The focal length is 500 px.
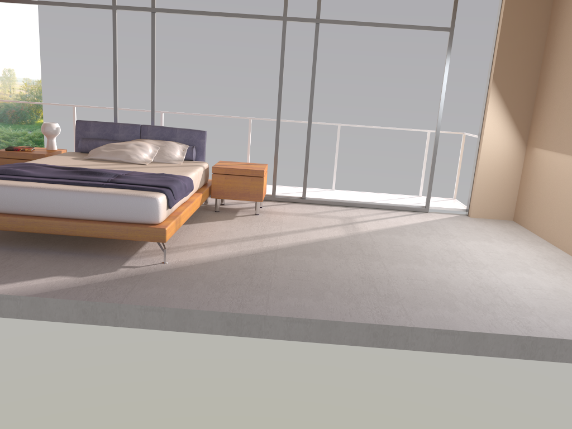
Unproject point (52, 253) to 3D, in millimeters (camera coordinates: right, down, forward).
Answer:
(-2007, 334, 4262)

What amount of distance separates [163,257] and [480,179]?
4.42 metres

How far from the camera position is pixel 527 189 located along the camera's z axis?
6.40 m

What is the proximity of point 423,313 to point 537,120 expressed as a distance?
395 centimetres

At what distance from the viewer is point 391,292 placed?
12.9 feet

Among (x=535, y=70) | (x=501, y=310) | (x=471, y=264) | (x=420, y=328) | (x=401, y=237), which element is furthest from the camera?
(x=535, y=70)

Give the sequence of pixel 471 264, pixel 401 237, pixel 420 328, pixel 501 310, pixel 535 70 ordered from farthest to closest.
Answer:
1. pixel 535 70
2. pixel 401 237
3. pixel 471 264
4. pixel 501 310
5. pixel 420 328

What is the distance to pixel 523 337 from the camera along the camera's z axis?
333 cm

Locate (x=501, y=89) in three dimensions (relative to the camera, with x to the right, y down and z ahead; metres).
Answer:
(2.76, -1.61, 6.35)

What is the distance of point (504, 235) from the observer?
593cm

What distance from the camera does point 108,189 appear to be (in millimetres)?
4268

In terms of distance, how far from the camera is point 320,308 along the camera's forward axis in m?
3.53

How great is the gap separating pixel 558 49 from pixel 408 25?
1.78 m

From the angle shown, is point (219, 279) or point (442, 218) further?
point (442, 218)

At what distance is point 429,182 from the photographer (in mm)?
6768

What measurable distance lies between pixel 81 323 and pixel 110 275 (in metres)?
0.53

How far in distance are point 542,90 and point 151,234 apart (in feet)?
16.7

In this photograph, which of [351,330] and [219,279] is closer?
[351,330]

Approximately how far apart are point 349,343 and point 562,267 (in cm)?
274

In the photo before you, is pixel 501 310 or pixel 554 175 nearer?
pixel 501 310

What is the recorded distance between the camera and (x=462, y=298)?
3.91m

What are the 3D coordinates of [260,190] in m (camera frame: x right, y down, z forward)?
(-0.31, -0.29, 5.95)

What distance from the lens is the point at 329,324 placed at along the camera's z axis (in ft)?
11.0
